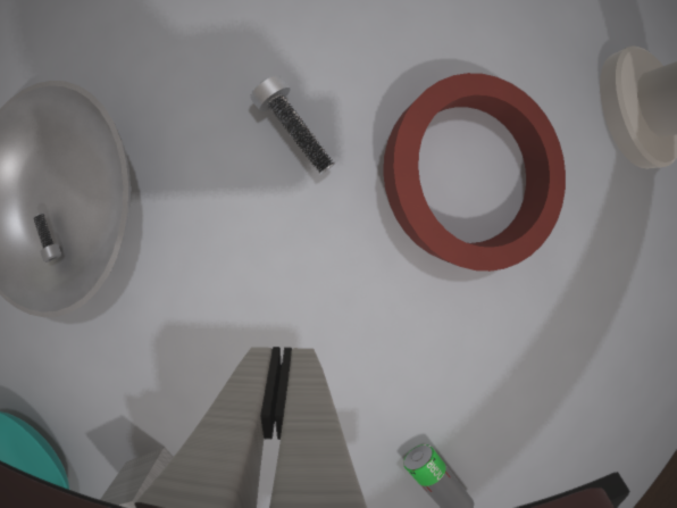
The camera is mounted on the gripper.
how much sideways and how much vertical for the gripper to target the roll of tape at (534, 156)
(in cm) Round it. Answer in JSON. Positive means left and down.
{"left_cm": -13, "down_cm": -5}

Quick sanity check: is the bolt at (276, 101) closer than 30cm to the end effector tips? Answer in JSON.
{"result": true}

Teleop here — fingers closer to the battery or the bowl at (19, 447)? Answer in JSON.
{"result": "battery"}

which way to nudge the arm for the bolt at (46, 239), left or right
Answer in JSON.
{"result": "left"}

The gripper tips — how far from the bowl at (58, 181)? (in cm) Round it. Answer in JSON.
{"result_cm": 18}

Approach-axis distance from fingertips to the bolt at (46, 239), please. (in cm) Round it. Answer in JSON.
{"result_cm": 8}

